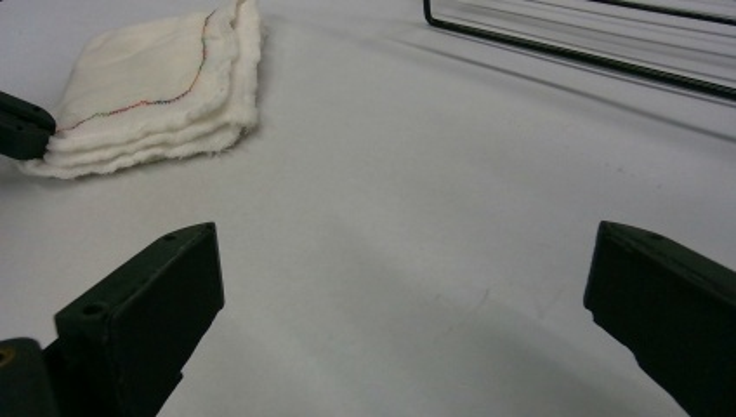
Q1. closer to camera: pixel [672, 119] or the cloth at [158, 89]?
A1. Pixel [672, 119].

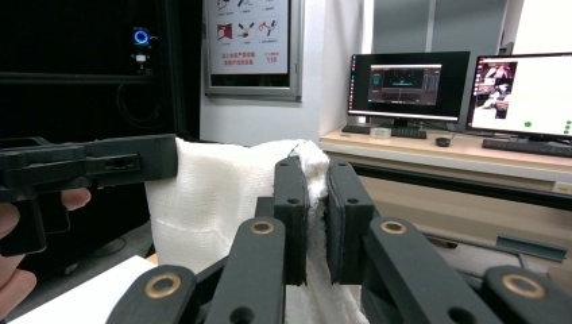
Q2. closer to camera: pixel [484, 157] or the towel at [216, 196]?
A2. The towel at [216, 196].

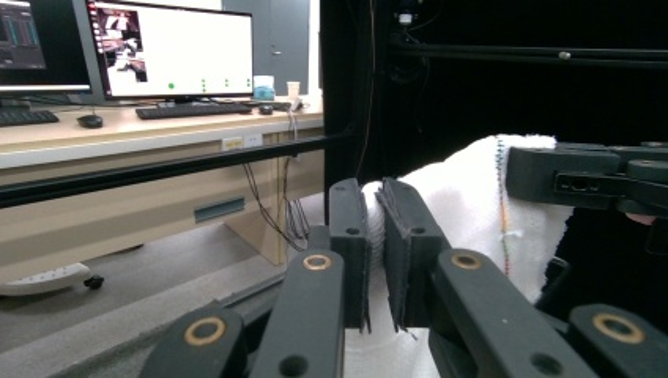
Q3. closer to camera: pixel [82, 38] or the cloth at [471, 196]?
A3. The cloth at [471, 196].

